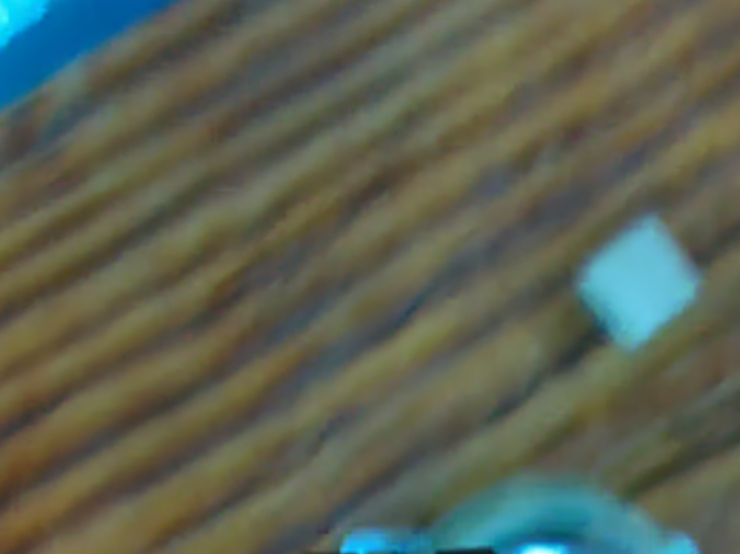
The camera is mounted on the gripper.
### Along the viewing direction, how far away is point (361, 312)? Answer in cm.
46.4 cm

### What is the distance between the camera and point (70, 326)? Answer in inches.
18.2 in

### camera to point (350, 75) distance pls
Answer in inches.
18.2 in

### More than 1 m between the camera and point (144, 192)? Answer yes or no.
no

